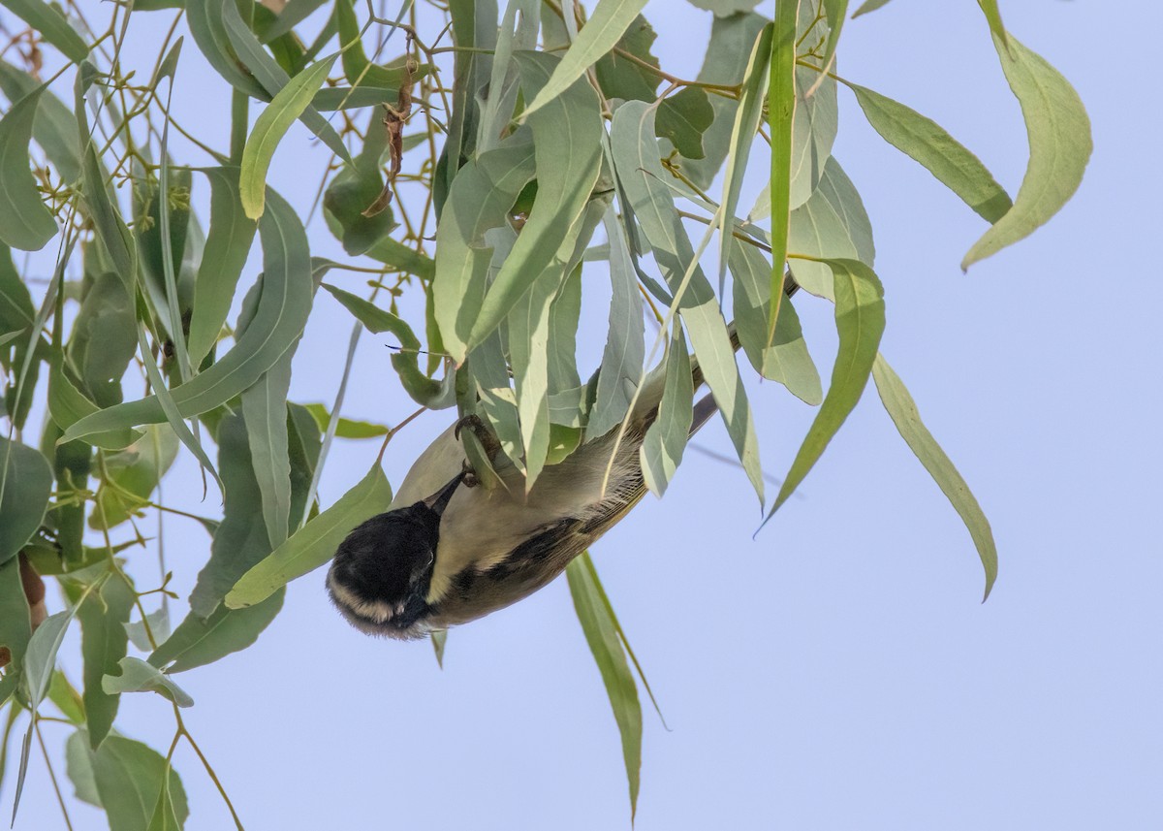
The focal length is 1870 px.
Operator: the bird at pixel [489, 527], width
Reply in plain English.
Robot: In reality, the bird at pixel [489, 527] is 4.7 cm wide.
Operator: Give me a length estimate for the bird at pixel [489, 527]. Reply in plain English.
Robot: At full length, the bird at pixel [489, 527] measures close to 14.7 cm.
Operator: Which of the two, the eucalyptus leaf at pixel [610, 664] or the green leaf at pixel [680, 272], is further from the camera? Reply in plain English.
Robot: Comparing how far the eucalyptus leaf at pixel [610, 664] and the green leaf at pixel [680, 272] are from the camera, the farther is the eucalyptus leaf.
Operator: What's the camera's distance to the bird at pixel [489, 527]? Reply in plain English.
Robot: In this image, the depth of the bird at pixel [489, 527] is roughly 48.9 cm.
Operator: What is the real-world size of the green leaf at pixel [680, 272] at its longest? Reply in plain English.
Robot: Tip to tip, the green leaf at pixel [680, 272] measures about 8.6 cm.
